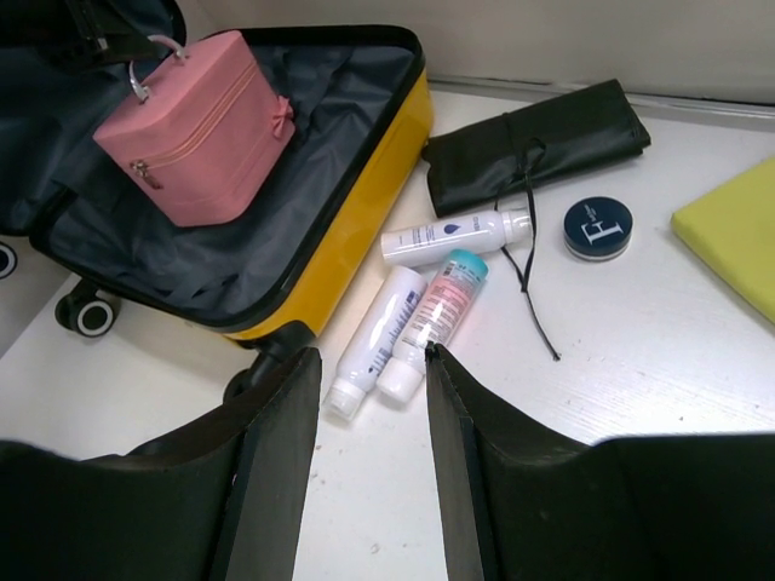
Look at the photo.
Compared with 0.7 inches, is the white plastic bottles narrower? (Y/N)
N
So if the white plastic bottles at (448, 236) were to go to where the luggage at (359, 218) is, what's that move in the camera's left/right, up/down and forward/back? Report lengths in inches. Roughly is fine. Positive means left and up and forward.
+4, +1, +0
